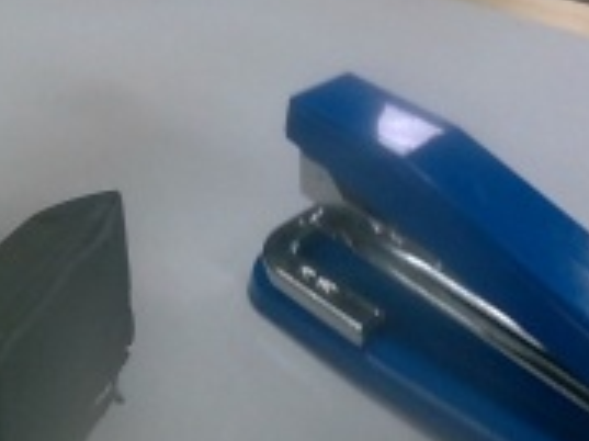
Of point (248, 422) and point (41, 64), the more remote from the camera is point (41, 64).
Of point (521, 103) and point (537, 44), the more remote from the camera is point (537, 44).
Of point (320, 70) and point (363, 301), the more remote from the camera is point (320, 70).
